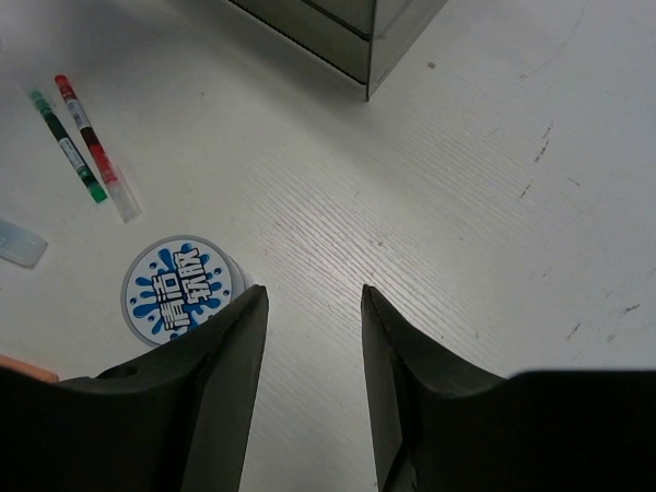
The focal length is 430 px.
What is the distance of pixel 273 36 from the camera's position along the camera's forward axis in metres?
0.359

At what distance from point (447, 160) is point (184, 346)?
0.274 m

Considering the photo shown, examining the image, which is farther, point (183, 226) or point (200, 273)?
point (183, 226)

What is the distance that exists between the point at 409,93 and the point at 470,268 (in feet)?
0.482

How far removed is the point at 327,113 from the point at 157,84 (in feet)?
0.464

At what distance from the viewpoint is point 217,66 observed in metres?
0.352

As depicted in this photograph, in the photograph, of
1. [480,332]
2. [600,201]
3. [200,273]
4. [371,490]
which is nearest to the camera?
[200,273]

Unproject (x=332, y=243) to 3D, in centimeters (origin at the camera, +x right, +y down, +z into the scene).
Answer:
(0.4, -0.2, 30.6)

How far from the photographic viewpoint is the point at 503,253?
0.300 metres

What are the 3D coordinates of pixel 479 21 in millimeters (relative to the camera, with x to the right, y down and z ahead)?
(127, -189, 357)

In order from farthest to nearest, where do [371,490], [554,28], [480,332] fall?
[554,28], [480,332], [371,490]

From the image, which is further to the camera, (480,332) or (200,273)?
(480,332)

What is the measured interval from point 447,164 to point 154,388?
11.60 inches

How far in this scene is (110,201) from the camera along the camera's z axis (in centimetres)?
32.0

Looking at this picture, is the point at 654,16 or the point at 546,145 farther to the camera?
the point at 654,16

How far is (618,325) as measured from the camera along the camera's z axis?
0.284 meters

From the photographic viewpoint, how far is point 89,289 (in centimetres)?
30.2

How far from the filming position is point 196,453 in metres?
0.073

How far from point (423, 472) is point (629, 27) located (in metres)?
0.430

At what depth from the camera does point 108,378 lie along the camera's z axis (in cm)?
7.1

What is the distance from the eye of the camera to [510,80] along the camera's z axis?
0.340m

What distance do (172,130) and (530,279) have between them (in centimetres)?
28.9

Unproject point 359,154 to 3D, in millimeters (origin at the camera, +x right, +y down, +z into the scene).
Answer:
(24, -69, 325)
